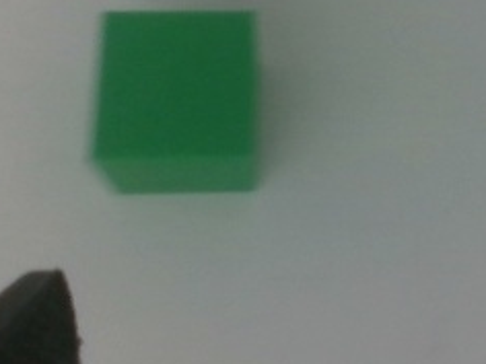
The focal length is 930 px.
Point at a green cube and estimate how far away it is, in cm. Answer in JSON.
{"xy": [178, 87], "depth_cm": 29.3}
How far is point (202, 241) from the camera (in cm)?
33.1
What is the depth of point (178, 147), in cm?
28.7
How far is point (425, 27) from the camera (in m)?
0.362
